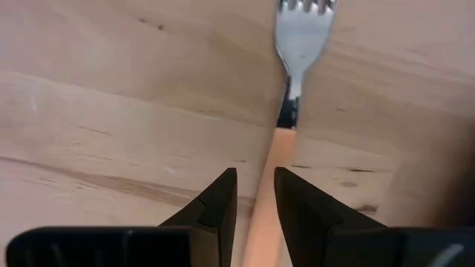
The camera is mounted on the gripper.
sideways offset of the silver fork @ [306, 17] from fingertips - 0.020 metres right.
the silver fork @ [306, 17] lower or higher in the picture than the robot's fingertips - Higher.
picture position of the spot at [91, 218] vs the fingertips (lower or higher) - Lower.
